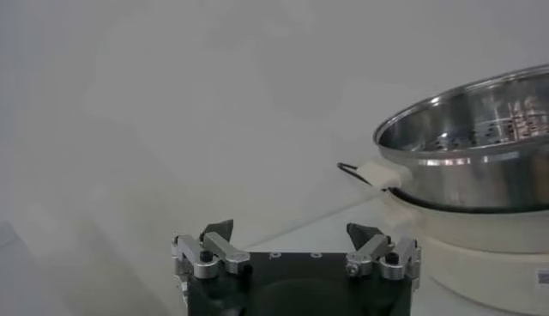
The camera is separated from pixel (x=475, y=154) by 285 millimeters.
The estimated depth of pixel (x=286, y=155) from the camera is 641 millimeters.
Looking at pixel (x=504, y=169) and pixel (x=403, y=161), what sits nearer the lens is pixel (x=504, y=169).
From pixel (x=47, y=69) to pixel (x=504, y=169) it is 759 millimeters.
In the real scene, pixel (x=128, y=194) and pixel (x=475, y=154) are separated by 635 millimeters, point to point.
